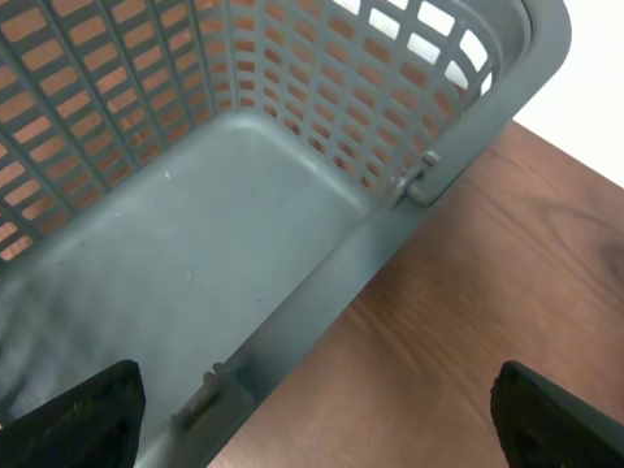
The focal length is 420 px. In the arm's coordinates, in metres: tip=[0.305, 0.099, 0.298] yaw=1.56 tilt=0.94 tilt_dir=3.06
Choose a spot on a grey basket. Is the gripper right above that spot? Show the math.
Grey basket: pixel (289, 195)
Spot straight below the gripper: (279, 435)
Error right in the image ≈ -0.002 m
Error up in the image ≈ 0.230 m
Image right, in the arm's axes = (cos(yaw), sin(yaw)) = (cos(1.56), sin(1.56)) = (0.011, 1.000)
Image up, in the arm's axes = (-sin(yaw), cos(yaw)) = (-1.000, 0.011)
Move = error right × image right + error up × image up = -0.002 × (0.011, 1.000) + 0.230 × (-1.000, 0.011) = (-0.230, 0.001) m
Target = tip + move = (0.305, 0.099) + (-0.230, 0.001) = (0.075, 0.100) m
Length of the move = √((-0.230)² + 0.001²) = 0.230 m
Lined up (within 0.02 m)? 0.230 ≥ 0.02, so no
